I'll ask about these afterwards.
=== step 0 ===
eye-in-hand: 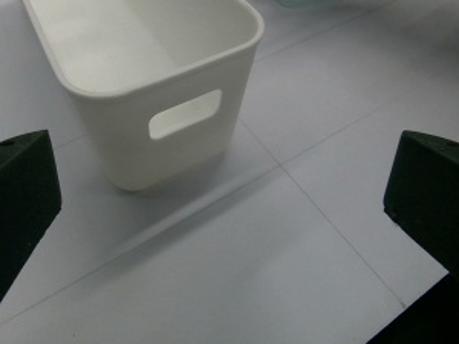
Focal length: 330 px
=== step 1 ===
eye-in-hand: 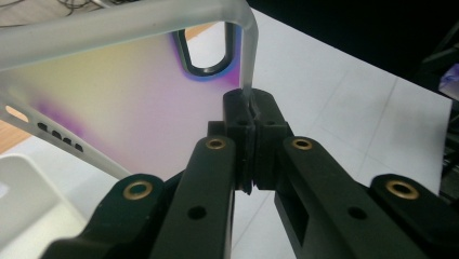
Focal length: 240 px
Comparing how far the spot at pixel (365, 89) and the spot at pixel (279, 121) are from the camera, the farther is the spot at pixel (365, 89).
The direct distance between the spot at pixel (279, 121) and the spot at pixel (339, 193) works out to 0.04 m.
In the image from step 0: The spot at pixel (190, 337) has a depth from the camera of 0.17 m.
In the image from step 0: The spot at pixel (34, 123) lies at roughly 0.23 m from the camera.
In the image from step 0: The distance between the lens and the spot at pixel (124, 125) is 0.15 m.
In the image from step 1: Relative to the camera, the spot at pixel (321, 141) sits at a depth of 0.37 m.
